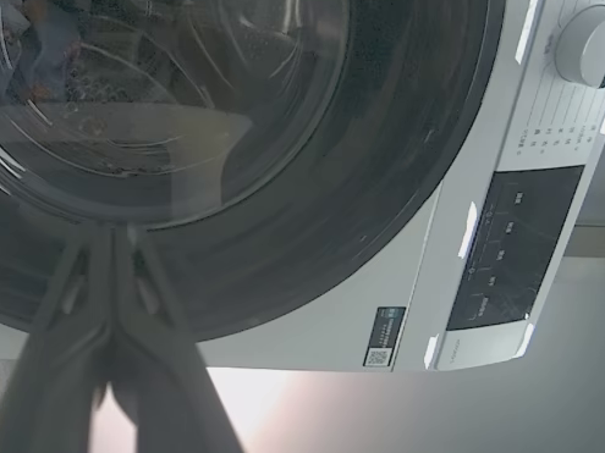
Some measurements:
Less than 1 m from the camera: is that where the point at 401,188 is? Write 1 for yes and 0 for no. 1
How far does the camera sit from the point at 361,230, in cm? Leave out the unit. 47.8
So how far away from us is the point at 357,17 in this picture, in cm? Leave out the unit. 43.7
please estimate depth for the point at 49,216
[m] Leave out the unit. 0.432
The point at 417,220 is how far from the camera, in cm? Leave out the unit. 52.7
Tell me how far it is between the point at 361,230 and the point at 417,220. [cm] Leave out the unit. 6.8
